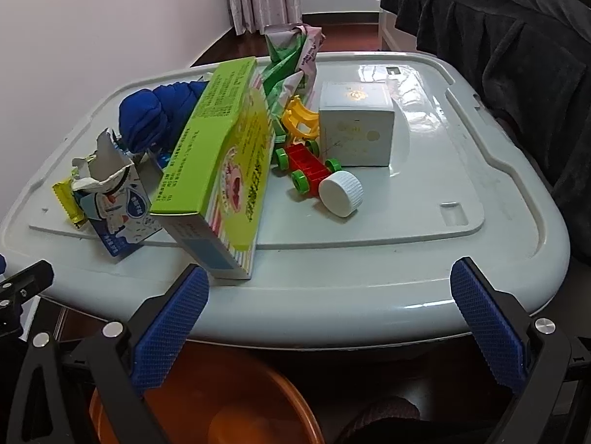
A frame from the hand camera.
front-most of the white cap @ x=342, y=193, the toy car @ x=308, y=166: The white cap
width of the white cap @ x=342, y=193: 3 cm
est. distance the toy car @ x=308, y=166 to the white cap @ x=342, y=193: 5 cm
